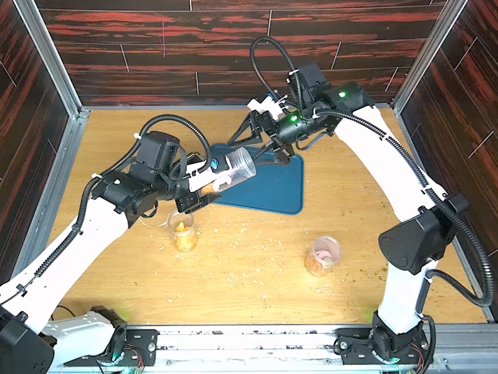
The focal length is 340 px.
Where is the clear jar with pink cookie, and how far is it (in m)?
(325, 256), 0.837 m
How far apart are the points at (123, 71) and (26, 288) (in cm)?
82.0
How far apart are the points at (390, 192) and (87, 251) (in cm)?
46.8
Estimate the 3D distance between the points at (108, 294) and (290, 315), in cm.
44.7
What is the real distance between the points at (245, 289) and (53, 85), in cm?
88.7
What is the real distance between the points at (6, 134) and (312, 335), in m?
0.901
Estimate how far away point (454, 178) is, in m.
0.964
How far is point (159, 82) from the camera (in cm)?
116.6
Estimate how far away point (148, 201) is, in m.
0.547
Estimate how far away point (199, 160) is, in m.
0.700
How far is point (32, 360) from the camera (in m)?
0.411
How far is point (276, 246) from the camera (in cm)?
90.2
